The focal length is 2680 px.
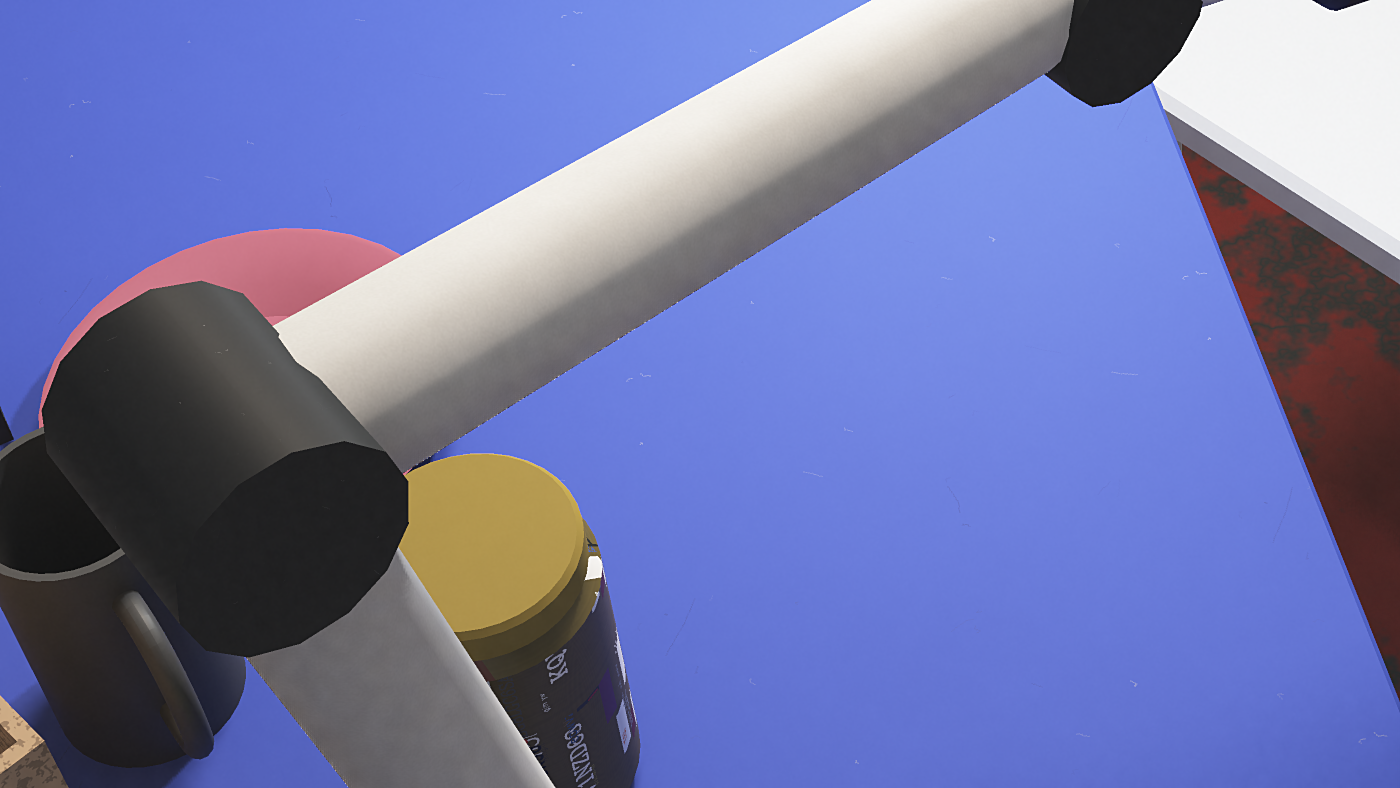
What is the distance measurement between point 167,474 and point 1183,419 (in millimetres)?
556

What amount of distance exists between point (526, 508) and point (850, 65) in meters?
0.225

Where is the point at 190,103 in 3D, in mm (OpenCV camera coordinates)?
(-223, -127, 1173)

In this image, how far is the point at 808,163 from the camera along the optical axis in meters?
0.651

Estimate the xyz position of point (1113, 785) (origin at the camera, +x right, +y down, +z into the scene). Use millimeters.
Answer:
(138, 131, 897)

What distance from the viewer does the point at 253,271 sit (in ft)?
3.554

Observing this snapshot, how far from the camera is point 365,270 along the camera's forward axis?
1.074 metres

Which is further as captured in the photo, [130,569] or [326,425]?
[130,569]

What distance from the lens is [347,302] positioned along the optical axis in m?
0.564

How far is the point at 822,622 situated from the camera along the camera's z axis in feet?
3.129

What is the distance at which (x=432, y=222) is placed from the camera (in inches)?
43.63

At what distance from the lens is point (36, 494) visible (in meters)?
0.920

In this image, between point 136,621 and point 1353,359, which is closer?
point 136,621

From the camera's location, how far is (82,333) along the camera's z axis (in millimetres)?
1064

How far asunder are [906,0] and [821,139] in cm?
6.6

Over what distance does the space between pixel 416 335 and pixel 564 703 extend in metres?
0.305

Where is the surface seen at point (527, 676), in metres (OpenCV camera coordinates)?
(-0.053, 0.087, 0.826)

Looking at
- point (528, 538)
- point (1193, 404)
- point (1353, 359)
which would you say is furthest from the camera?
point (1353, 359)

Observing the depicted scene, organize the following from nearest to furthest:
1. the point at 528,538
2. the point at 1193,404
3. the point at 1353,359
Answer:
the point at 528,538 < the point at 1193,404 < the point at 1353,359

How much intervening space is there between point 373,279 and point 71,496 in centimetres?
38.9

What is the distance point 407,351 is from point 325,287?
1.724 feet

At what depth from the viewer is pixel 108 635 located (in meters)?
0.887
